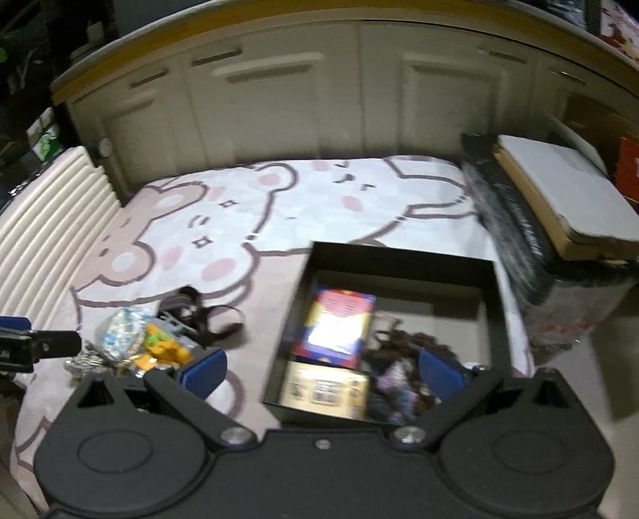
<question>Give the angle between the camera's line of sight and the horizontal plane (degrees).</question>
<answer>46</answer>
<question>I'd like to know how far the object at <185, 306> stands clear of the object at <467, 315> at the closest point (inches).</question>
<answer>3</answer>
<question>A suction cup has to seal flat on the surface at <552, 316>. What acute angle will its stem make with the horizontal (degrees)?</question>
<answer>2</answer>
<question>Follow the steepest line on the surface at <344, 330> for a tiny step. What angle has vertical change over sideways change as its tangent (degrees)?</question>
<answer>3</answer>
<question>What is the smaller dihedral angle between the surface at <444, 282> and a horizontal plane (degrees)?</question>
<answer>82</answer>
